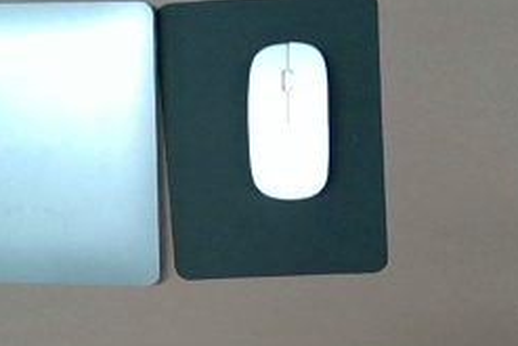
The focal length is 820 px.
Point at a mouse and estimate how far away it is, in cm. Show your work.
Pixel: (290, 120)
Edges: (289, 42), (289, 200)
Size in the image = 200 - 42 = 158 px
Real size: about 11.4 cm
Depth = focal length * real size / size in the image = 820 * 11.4 / 158 = 59.2 cm
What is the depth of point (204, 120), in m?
0.608
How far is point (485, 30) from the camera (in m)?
0.587
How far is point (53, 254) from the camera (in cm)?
62.6
